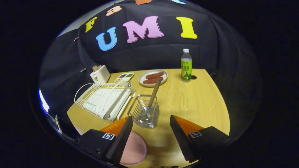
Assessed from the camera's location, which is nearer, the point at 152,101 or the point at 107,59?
the point at 152,101

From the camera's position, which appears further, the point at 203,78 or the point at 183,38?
the point at 183,38

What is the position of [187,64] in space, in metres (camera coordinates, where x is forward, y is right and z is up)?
(0.340, 0.186, 0.130)

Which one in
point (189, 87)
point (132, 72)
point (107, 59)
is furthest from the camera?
point (107, 59)

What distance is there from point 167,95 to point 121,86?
32.1cm

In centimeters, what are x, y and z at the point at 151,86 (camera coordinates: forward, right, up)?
(43.9, 0.5, 0.3)

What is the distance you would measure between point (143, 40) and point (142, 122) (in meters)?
0.68

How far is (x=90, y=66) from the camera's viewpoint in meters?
0.83

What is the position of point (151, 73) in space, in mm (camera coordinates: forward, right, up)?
(560, 4, 111)

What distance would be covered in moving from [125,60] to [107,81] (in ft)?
0.98

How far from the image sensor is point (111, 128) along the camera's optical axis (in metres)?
0.09

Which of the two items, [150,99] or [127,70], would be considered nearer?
[150,99]

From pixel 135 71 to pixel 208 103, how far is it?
25.51 inches

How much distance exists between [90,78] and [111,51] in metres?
0.65

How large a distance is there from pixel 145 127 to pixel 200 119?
0.673 feet

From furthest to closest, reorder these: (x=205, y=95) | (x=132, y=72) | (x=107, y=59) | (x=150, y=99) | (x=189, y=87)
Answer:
(x=107, y=59) → (x=132, y=72) → (x=189, y=87) → (x=205, y=95) → (x=150, y=99)

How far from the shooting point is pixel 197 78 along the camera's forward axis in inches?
15.99

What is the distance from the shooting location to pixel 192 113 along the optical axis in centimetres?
24.9

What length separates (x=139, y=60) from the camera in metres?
0.69

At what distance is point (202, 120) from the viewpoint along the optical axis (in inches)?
8.24

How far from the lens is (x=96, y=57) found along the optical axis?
724mm

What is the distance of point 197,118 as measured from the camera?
0.23 m

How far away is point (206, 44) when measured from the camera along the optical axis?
44.8 centimetres
